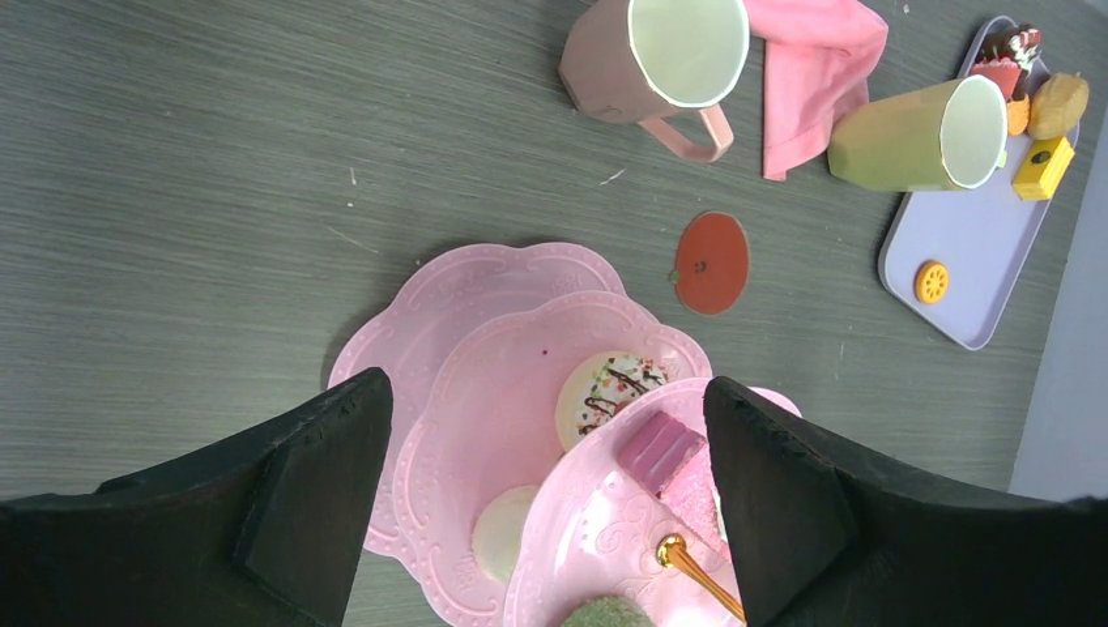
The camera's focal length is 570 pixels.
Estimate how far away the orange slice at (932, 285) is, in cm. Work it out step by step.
True span ≈ 4.4 cm
Endpoints: (932, 261), (932, 303)
Apparent span = 303 - 261 = 42 px
Depth = focal length * true span / apparent span = 570 * 4.4 / 42 = 59.7 cm
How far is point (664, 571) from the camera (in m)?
0.23
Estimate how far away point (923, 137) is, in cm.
41.9
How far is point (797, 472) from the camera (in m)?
0.09
